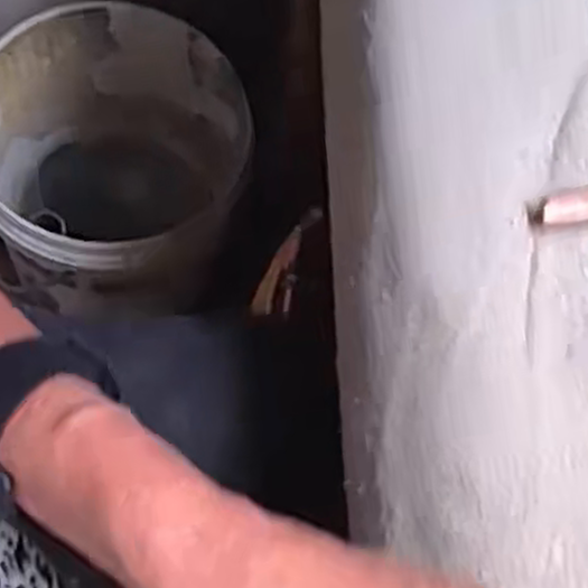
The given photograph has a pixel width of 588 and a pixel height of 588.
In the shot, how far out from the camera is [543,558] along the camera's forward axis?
265 mm

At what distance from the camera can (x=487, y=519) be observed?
270mm

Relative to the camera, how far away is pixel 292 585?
0.667 feet

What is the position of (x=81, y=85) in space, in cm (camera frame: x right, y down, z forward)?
(-20.0, -19.0, 83.9)

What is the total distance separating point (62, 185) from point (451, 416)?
0.68m

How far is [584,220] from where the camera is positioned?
31.7 centimetres

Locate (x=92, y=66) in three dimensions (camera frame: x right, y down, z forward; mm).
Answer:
(-185, -202, 821)

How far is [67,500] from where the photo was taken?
8.88 inches

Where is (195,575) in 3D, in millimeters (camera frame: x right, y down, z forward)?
(-23, 67, 204)

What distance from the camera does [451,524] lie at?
27.4cm

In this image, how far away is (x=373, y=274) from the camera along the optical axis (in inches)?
12.86

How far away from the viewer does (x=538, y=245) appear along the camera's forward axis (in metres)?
0.32

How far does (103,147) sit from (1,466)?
2.252 ft

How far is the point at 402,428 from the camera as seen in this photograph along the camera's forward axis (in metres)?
0.30
